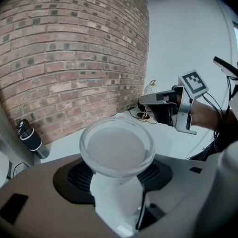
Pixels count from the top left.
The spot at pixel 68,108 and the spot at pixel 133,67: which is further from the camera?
The spot at pixel 133,67
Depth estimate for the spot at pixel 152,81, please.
Around 562 millimetres
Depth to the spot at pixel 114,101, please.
Around 670 millimetres
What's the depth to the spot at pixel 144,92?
Around 573 millimetres
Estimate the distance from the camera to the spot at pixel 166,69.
Around 684 millimetres
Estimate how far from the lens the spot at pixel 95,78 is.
Around 431 millimetres
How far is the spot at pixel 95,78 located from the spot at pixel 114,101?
Around 287 millimetres
